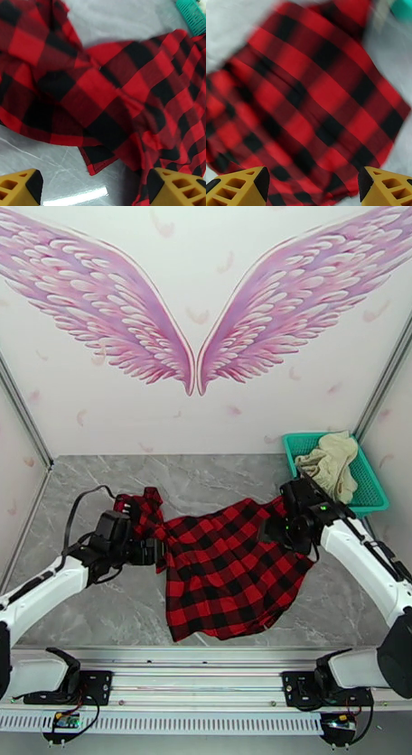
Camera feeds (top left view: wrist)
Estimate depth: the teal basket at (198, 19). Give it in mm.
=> 351 mm
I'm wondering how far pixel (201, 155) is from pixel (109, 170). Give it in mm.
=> 238 mm
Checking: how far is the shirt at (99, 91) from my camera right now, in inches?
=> 5.7 in
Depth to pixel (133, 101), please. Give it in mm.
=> 163 mm
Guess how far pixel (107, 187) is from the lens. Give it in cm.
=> 18.5 cm
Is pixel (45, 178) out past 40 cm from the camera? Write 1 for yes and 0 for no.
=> 0
